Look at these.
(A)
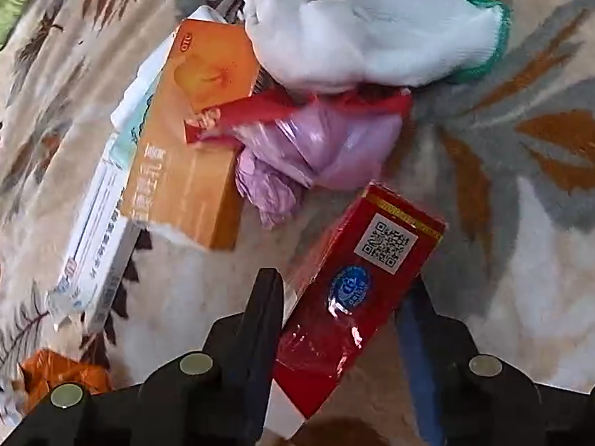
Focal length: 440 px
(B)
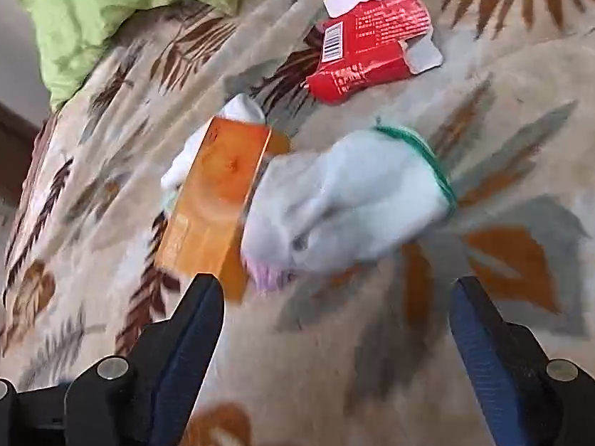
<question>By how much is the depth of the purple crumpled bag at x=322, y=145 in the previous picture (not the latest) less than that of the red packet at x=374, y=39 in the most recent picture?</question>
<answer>126 millimetres</answer>
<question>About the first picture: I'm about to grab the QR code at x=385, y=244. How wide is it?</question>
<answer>13 millimetres</answer>
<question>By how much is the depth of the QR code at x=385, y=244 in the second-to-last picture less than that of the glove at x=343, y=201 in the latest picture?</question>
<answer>81 millimetres</answer>
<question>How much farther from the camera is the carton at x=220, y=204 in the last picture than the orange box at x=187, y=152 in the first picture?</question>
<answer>55 millimetres</answer>
